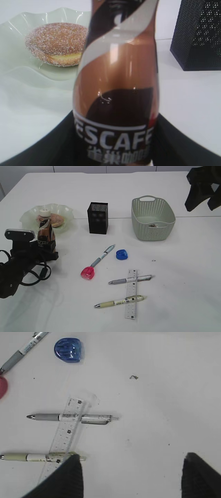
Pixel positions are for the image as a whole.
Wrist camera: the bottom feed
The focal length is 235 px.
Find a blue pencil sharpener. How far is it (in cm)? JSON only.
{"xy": [68, 350], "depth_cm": 37.5}
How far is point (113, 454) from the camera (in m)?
0.38
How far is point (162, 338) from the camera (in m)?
0.38
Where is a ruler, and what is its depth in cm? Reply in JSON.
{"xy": [70, 429], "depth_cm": 37.7}
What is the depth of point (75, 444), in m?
0.39
